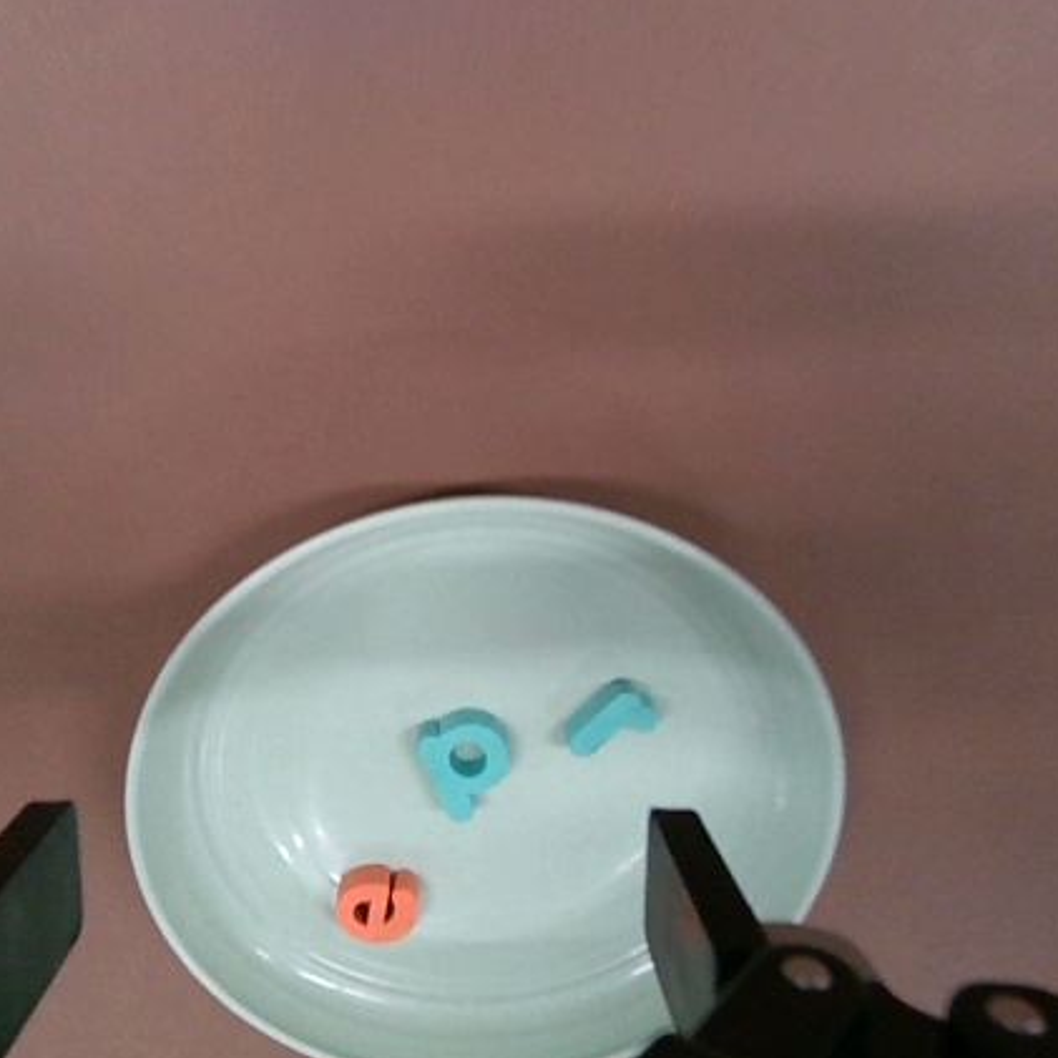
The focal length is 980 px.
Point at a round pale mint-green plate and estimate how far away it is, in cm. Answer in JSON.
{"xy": [275, 780], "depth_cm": 28.9}
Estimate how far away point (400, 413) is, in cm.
25.6
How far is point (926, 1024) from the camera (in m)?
0.103
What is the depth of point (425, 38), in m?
0.226
